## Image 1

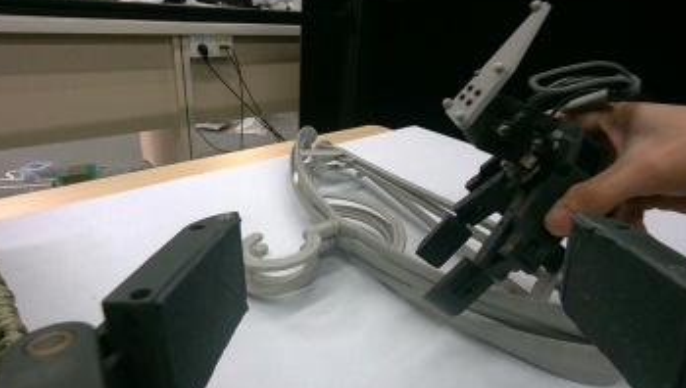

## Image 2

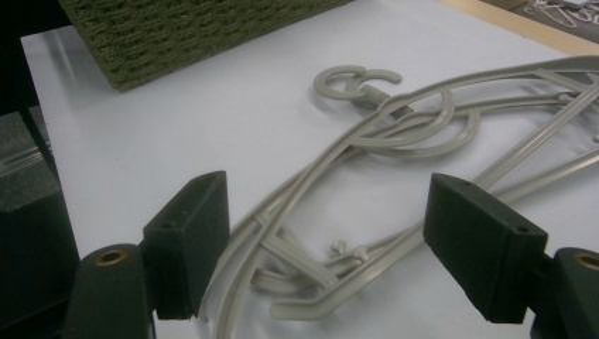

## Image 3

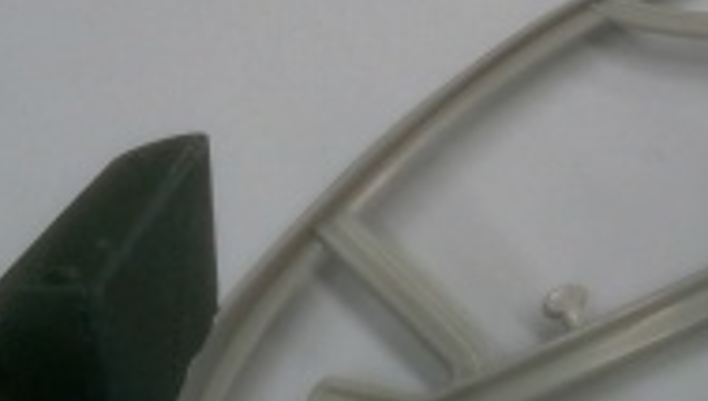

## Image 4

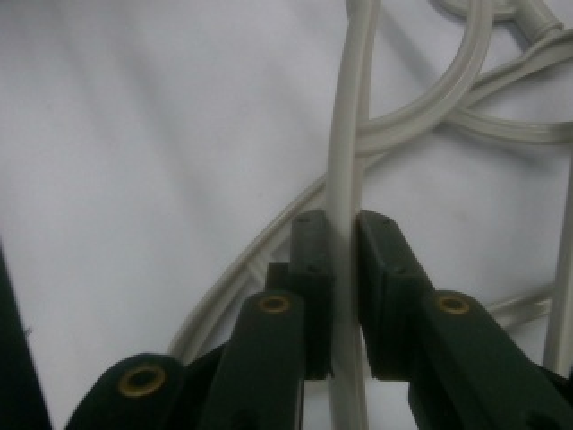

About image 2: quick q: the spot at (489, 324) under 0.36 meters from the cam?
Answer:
yes
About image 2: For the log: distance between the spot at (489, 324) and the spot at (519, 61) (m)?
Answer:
0.296 meters
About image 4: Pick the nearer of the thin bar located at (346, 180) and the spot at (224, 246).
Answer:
the thin bar located at (346, 180)
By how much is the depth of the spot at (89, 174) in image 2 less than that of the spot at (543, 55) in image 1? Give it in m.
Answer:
0.752 meters
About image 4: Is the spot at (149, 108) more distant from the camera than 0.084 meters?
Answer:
yes
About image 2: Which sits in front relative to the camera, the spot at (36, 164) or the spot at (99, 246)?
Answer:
the spot at (99, 246)
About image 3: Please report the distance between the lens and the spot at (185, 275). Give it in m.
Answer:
0.095 meters
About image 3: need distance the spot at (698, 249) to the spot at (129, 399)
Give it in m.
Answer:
0.159 meters
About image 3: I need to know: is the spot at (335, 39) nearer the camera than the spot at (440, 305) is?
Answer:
no
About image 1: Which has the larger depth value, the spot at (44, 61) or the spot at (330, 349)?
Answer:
the spot at (44, 61)
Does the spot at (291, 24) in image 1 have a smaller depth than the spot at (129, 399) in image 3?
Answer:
no
